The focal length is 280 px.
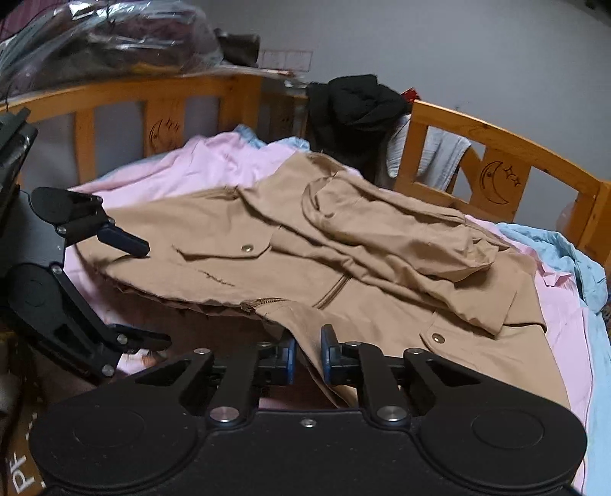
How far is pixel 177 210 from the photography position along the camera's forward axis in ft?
1.196

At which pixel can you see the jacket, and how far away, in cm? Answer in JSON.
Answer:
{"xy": [343, 267], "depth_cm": 34.9}

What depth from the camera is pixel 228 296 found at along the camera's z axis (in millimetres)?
152

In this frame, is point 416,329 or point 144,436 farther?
point 416,329

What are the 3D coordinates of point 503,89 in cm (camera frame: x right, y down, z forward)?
(141.1, -125.7, 141.6)

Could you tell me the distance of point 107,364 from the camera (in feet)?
0.434

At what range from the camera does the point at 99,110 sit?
0.439 m

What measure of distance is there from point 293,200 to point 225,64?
1.788ft

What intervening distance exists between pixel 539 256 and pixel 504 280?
0.206m

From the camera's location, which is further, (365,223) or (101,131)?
(101,131)

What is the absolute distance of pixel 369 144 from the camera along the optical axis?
36.55 inches

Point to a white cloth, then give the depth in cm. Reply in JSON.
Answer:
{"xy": [438, 156], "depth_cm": 92.6}

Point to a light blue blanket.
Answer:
(573, 251)

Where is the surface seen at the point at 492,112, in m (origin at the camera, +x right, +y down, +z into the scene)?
(1.332, -1.097, 1.548)

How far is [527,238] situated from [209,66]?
883 millimetres

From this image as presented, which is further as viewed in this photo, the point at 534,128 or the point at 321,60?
the point at 321,60

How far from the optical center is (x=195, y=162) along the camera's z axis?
525mm

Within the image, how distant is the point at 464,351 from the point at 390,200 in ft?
0.932

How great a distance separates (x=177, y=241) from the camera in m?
0.323

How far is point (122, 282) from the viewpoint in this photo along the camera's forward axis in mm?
182
